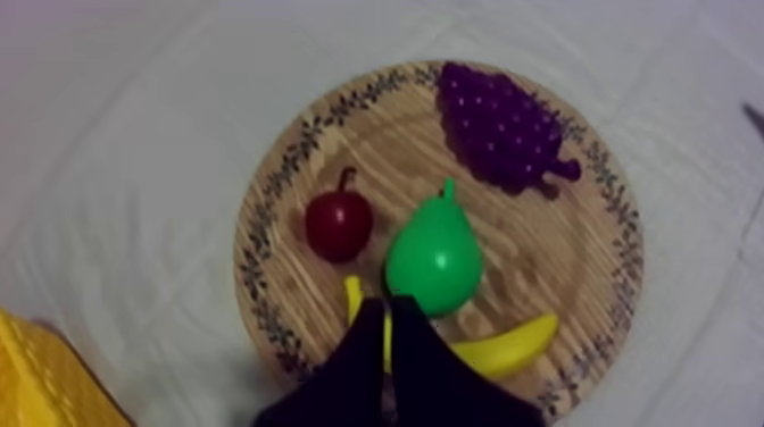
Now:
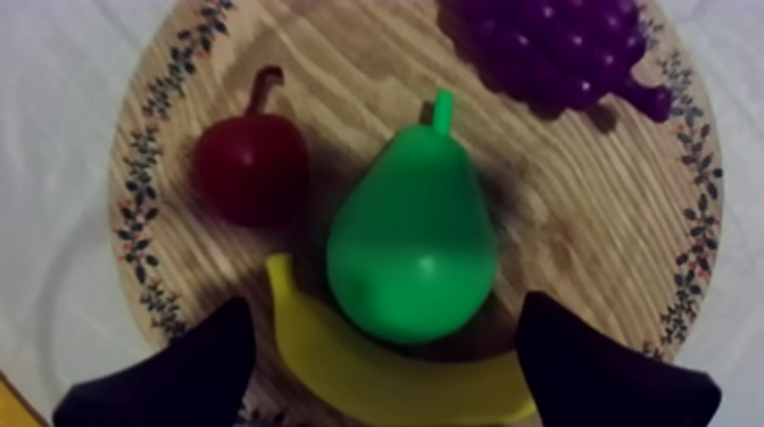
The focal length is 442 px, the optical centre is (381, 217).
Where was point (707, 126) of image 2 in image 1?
[623, 186]
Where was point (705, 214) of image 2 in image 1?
[629, 242]
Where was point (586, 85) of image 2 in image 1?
[528, 167]
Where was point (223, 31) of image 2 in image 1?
[316, 147]
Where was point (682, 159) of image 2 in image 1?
[606, 209]
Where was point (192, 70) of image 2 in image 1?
[297, 169]
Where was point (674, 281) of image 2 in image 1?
[613, 287]
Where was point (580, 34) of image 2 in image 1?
[521, 137]
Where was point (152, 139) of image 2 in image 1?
[269, 209]
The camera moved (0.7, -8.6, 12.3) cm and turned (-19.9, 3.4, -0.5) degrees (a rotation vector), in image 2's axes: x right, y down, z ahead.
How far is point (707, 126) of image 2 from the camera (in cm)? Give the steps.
Match in image 1: (623, 186)
Lens distortion: too large to triangulate
Depth: about 18.6 cm
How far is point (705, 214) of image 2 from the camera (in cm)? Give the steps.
Match in image 1: (629, 242)
Lens distortion: too large to triangulate
Depth: about 18.9 cm
